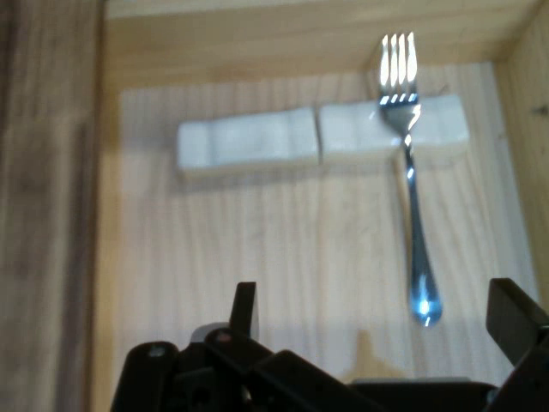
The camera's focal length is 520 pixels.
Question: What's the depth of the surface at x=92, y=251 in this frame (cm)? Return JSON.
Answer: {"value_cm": 28.2}

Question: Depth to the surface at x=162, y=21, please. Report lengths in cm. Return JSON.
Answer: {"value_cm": 34.6}

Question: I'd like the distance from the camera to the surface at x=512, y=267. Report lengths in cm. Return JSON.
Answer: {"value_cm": 36.7}

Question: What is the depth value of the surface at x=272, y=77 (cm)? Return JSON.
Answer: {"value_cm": 41.7}

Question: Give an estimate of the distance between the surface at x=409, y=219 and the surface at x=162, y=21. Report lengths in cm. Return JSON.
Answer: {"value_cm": 22.0}

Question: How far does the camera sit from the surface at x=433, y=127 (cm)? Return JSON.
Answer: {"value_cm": 37.7}

